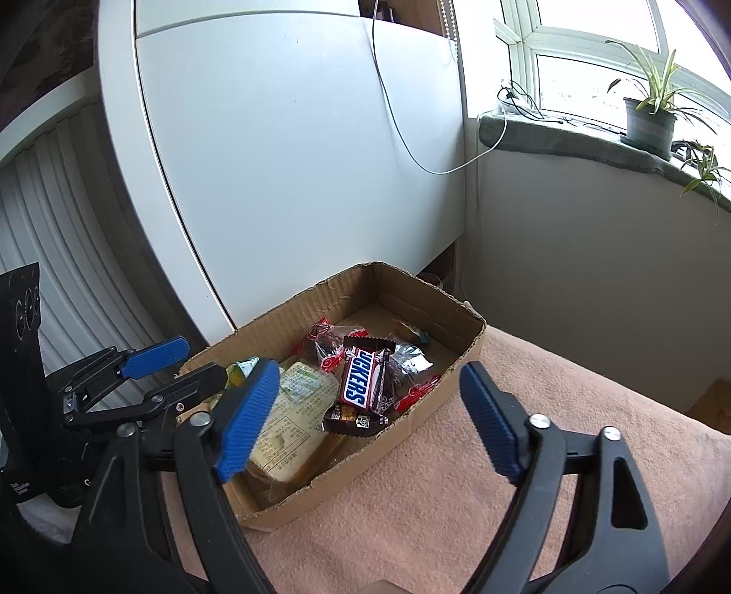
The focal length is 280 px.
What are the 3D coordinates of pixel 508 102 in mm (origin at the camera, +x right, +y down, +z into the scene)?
(428, -568, 636)

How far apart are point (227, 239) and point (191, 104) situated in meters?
0.155

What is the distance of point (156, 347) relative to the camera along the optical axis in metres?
0.154

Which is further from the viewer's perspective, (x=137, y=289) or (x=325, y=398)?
(x=137, y=289)

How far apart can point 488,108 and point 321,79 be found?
21.29 inches

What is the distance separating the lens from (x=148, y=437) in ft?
0.202

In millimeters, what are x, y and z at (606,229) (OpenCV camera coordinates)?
(518, -130, 436)

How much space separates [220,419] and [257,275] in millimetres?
274

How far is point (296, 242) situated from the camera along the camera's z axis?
35.4 centimetres

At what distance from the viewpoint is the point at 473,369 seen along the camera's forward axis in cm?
9.7

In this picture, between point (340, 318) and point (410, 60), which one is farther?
point (410, 60)

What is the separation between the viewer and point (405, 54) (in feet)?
1.163

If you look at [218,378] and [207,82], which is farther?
[207,82]

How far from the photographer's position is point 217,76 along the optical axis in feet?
0.633

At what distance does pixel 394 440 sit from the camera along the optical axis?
0.191 metres

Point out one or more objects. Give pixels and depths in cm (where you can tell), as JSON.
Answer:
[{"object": "open shallow brown cardboard box", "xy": [425, 411]}, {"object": "white cabinet panel", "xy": [293, 174], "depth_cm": 31.3}]

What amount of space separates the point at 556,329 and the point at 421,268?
0.434 meters

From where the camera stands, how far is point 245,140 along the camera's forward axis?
0.251 m
